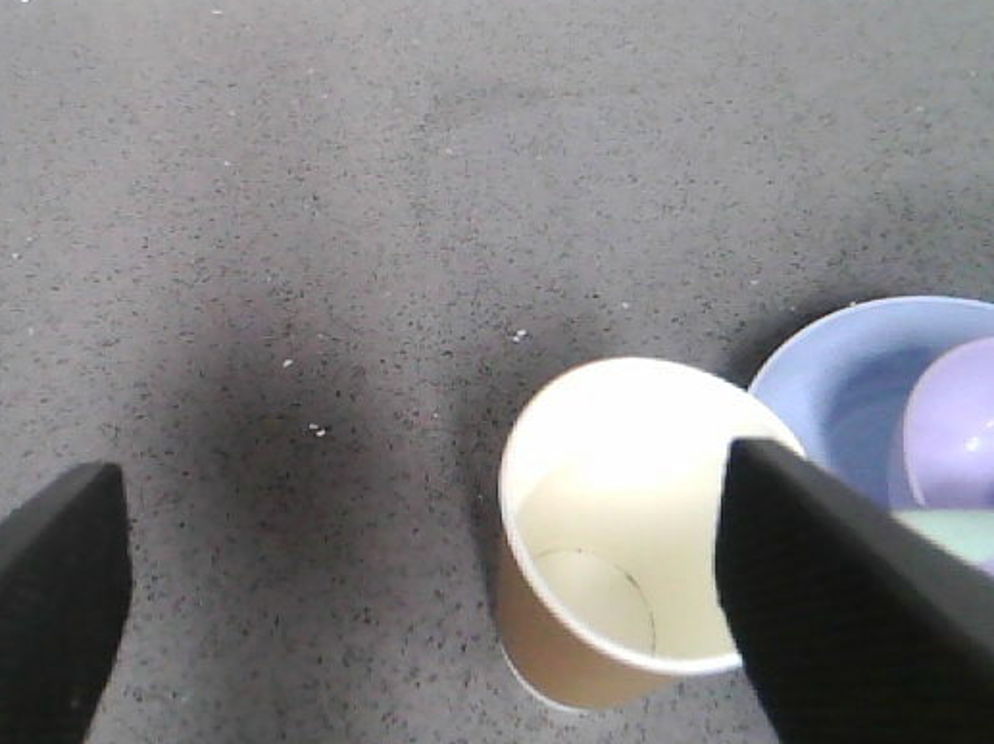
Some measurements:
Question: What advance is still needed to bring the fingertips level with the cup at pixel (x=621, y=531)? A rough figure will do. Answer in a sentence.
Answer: The approach depth from the fingertips to the cup at pixel (x=621, y=531) is about 18cm.

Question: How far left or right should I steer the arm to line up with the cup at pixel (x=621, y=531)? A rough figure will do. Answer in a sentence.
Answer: I need to move sideways to line up with the cup at pixel (x=621, y=531), and the move is 8cm to the right.

